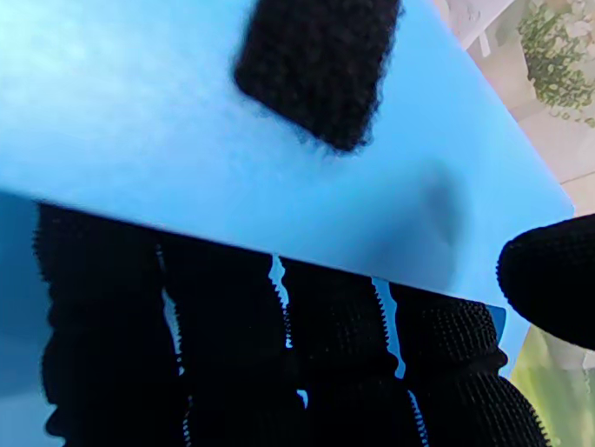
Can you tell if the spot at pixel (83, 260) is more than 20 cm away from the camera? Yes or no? no
